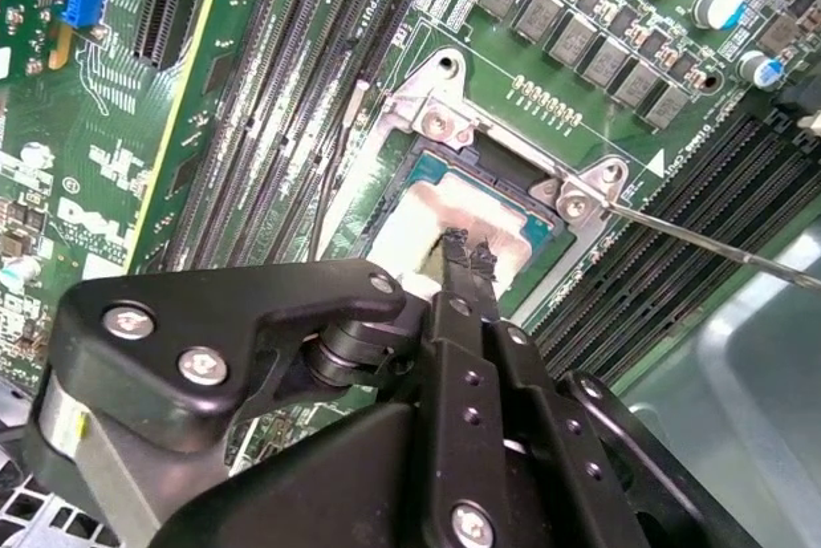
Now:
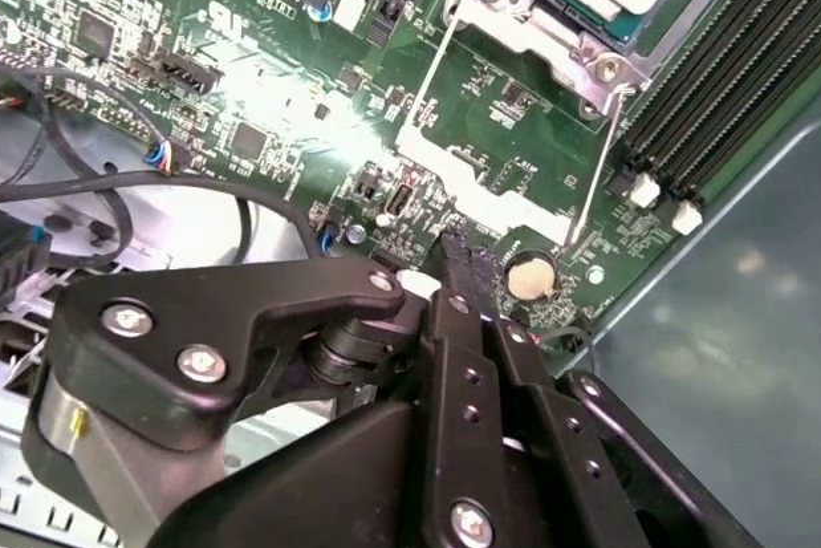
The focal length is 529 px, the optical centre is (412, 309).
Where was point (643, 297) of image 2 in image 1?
hidden
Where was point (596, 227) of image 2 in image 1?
hidden
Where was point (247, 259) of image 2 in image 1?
hidden
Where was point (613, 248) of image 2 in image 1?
hidden
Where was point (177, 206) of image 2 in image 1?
hidden
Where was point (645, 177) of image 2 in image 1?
hidden
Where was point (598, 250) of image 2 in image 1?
hidden
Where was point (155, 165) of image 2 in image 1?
hidden
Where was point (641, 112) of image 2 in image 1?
hidden
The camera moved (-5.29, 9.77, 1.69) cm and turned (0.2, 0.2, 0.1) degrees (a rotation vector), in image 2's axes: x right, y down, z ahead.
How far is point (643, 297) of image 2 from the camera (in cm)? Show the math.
Match in image 1: hidden, so can't triangulate
Depth by eye ≈ 21.6 cm
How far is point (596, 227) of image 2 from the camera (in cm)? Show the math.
Match in image 1: hidden, so can't triangulate
Depth by eye ≈ 21.0 cm
